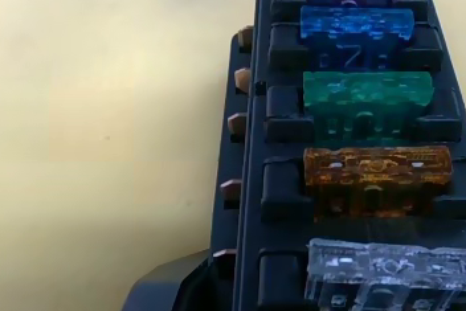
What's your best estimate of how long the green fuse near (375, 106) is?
20 millimetres.

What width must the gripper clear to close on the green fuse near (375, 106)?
11 millimetres.

